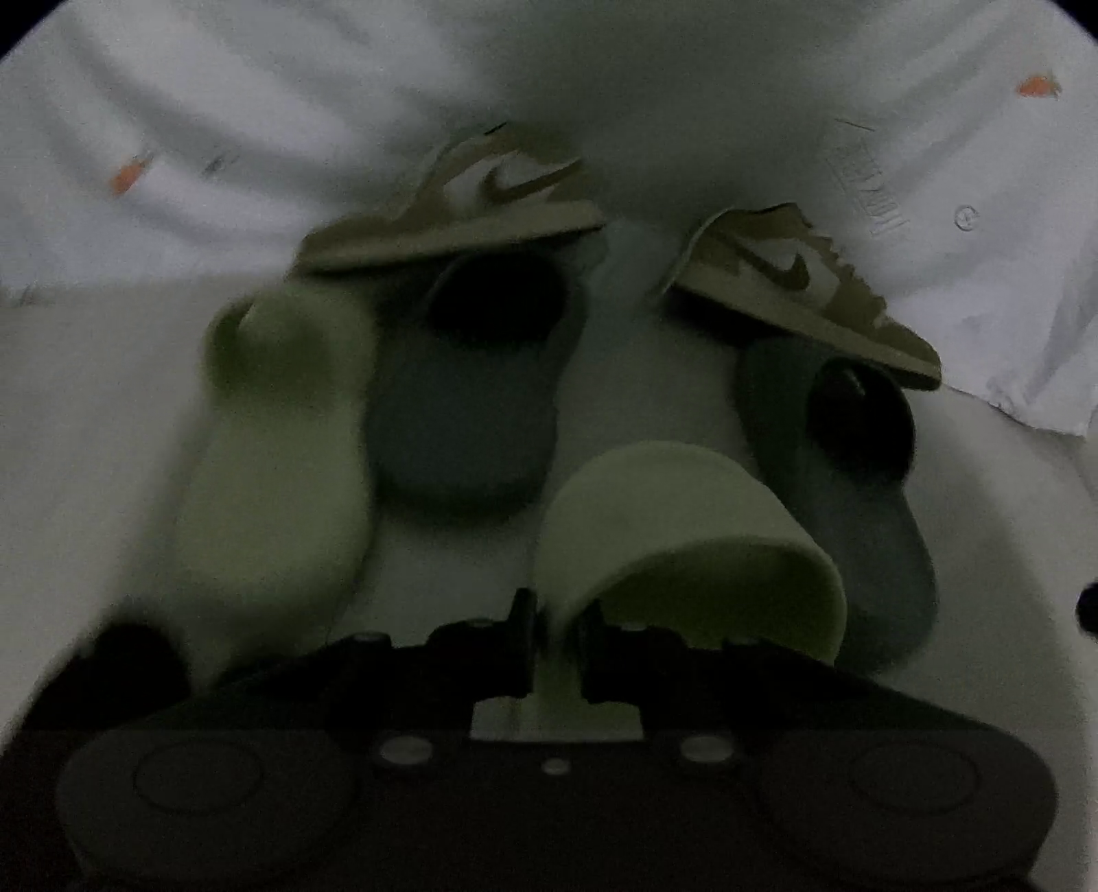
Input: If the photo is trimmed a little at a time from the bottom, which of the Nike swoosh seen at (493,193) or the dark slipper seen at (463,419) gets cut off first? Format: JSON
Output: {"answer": "the dark slipper"}
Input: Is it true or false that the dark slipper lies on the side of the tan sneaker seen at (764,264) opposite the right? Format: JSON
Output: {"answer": "true"}
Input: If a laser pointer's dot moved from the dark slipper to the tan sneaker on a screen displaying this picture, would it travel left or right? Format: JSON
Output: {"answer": "right"}
